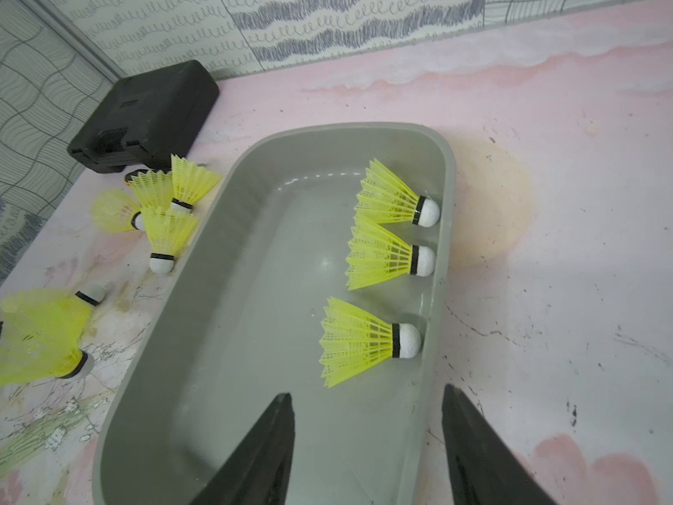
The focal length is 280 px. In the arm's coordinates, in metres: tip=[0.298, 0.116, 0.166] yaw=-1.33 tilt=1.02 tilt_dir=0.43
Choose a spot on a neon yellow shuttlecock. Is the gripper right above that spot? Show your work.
Neon yellow shuttlecock: pixel (390, 203)
Spot straight below the gripper: (410, 415)
Offset right in the image ~ -0.010 m
Offset up in the image ~ 0.161 m
Image right, in the arm's axes = (cos(yaw), sin(yaw)) = (cos(-1.33), sin(-1.33)) = (0.238, -0.971)
Image up, in the arm's axes = (-sin(yaw), cos(yaw)) = (0.971, 0.238)
Move = offset right * image right + offset up * image up = -0.010 * (0.238, -0.971) + 0.161 * (0.971, 0.238) = (0.154, 0.048) m
Goal = tip + move = (0.298, 0.116) + (0.154, 0.048) = (0.452, 0.164) m
Distance to move = sqrt(0.154**2 + 0.048**2) = 0.161 m
Lined up (within 0.02 m)? 0.161 >= 0.02, so no
